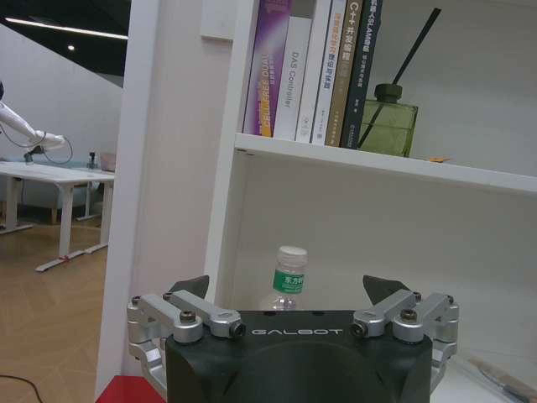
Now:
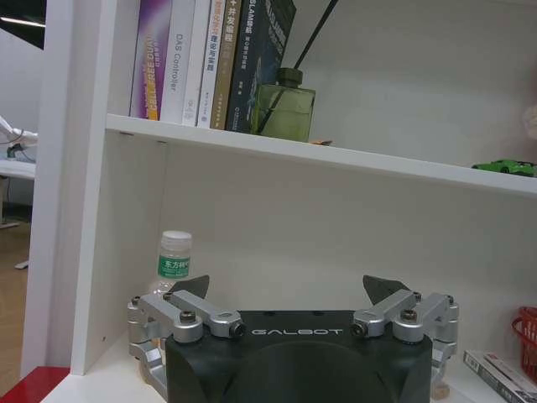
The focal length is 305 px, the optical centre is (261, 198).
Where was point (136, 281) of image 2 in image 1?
[226, 293]
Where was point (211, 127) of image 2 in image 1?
[326, 143]
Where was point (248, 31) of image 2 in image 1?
[365, 49]
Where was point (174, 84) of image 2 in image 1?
[288, 101]
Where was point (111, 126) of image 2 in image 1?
[238, 144]
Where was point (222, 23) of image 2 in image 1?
[340, 42]
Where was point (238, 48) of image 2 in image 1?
[355, 66]
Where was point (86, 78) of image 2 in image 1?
[166, 90]
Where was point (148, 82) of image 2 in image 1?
[263, 99]
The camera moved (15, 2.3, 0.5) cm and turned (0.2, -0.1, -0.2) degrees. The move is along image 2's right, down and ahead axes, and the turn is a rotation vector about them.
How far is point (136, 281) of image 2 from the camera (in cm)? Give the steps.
In image 1: (226, 293)
Lens distortion: small
Without the rotation = (226, 293) rotated by (-0.2, 0.1, 0.2) degrees = (226, 294)
Shift in x = 226 - 136 = 90 px
Pixels from centre = 226 - 261 = -35 px
Depth = (focal length × move right - pixels from centre × move ahead) / shift = (305 × 15 - (-35) × 0.5) / 90 = (4575 - (-17.5)) / 90 = 4592.5 / 90 = 51.0 cm
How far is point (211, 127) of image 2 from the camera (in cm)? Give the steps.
In image 1: (326, 143)
Lens distortion: small
Without the rotation = (326, 143) rotated by (-0.2, 0.1, 0.2) degrees = (327, 144)
Shift in x = 327 - 211 = 116 px
Pixels from centre = 327 - 261 = 66 px
Depth = (focal length × move right - pixels from centre × move ahead) / shift = (305 × 15 - 66 × 0.5) / 116 = (4575 - 33) / 116 = 4542 / 116 = 39.2 cm
